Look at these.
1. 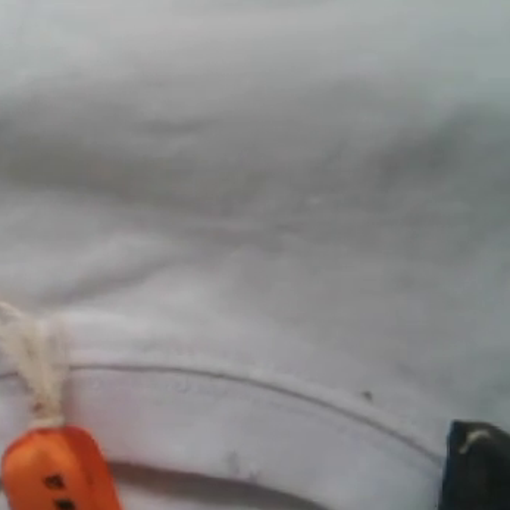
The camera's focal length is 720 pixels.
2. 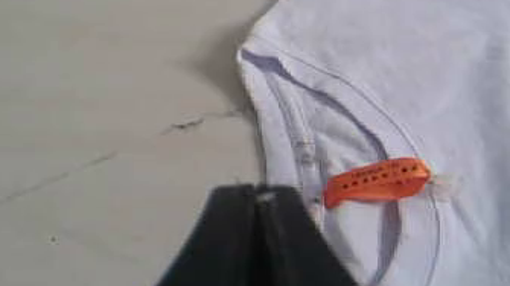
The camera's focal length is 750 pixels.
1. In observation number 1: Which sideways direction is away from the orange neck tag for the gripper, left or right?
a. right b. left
a
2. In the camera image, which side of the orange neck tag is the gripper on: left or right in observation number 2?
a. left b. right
a
